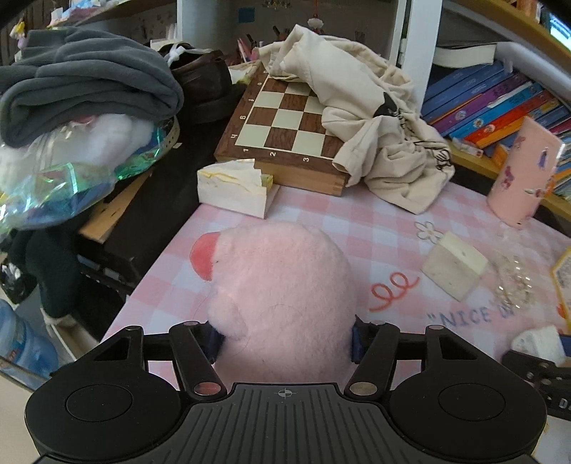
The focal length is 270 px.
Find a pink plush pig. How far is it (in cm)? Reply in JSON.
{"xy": [282, 303], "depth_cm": 10.6}
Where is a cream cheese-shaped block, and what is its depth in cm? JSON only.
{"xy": [455, 265], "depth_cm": 19.7}
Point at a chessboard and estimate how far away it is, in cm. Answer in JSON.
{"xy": [274, 126], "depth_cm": 28.0}
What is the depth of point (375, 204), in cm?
29.8
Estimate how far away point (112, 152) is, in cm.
20.0
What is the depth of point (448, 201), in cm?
32.2
